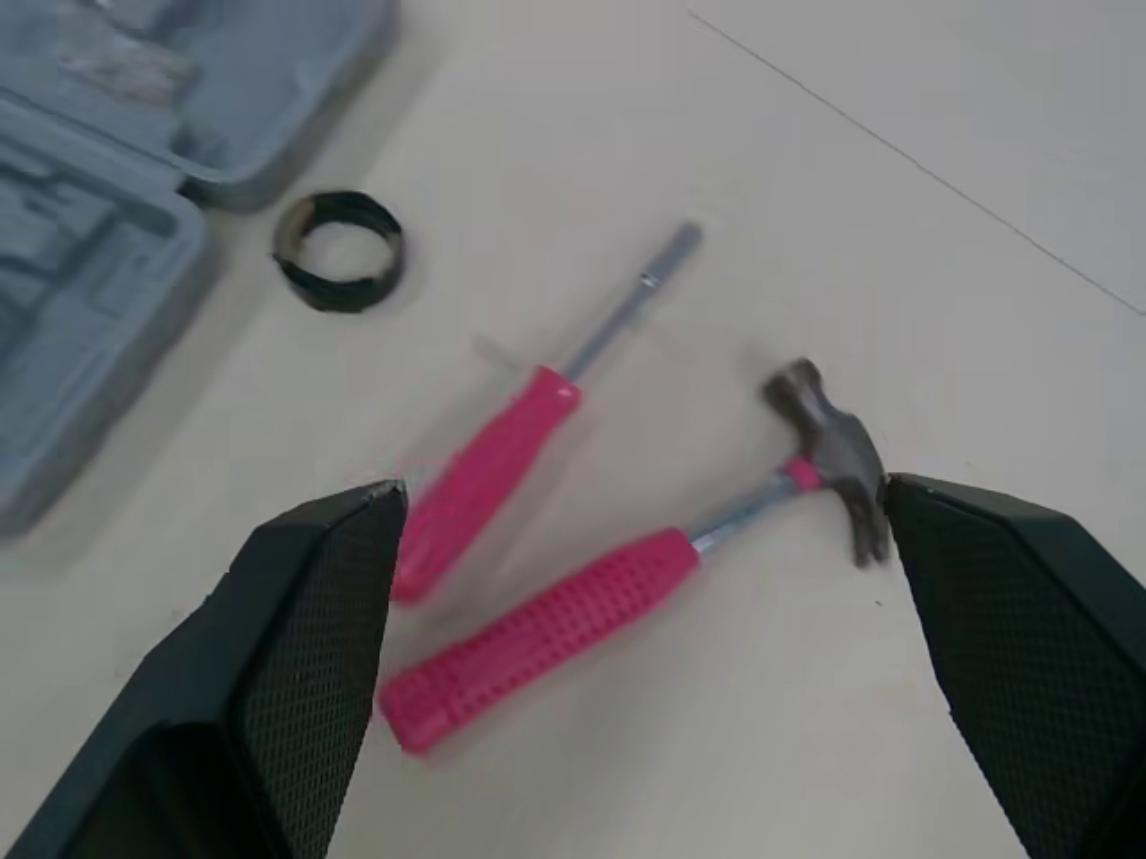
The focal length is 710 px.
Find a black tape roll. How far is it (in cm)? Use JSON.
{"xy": [332, 206], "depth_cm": 24.5}
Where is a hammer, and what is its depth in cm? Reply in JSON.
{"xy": [448, 689], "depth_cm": 19.5}
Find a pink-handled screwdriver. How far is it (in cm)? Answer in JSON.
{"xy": [487, 469], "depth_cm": 21.5}
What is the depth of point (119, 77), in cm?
24.1
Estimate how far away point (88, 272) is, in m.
0.23
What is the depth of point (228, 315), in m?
0.23
